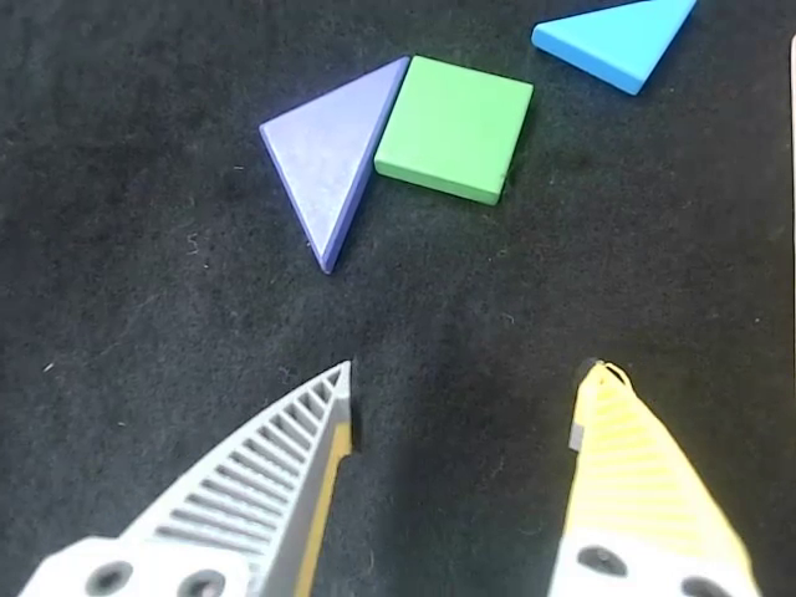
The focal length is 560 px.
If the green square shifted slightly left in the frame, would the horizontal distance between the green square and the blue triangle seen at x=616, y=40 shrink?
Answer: no
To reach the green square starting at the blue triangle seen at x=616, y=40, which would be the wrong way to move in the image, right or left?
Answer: right
